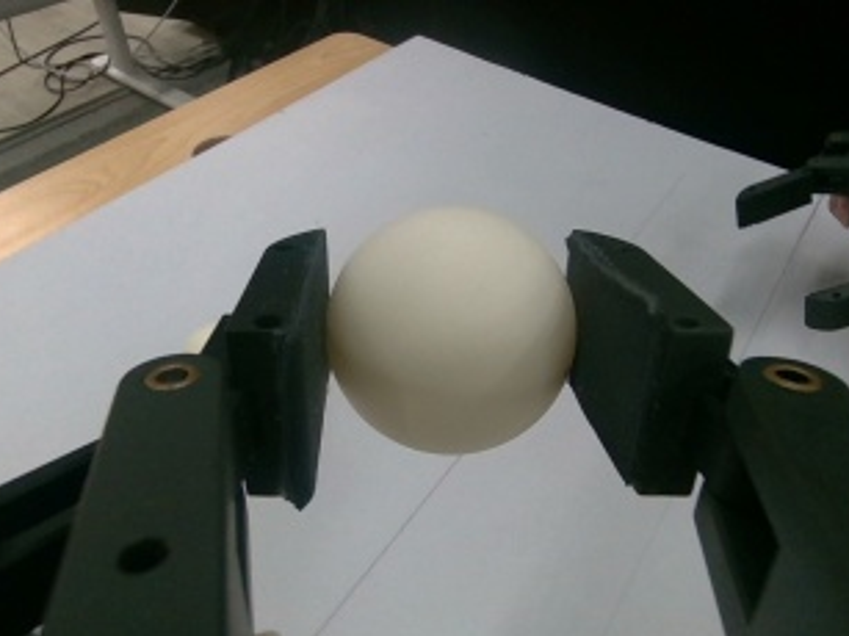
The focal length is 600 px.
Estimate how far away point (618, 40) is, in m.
1.146
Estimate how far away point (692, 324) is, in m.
0.082
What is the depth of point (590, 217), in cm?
43.1
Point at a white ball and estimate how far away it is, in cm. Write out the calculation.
Location: (452, 316)
Edge pixels: (330, 330), (573, 330)
Size in the image = 573 - 330 = 243 px
Physical size ≈ 4.3 cm
Depth = focal length · physical size / size in the image = 600 · 4.3 / 243 = 10.6 cm
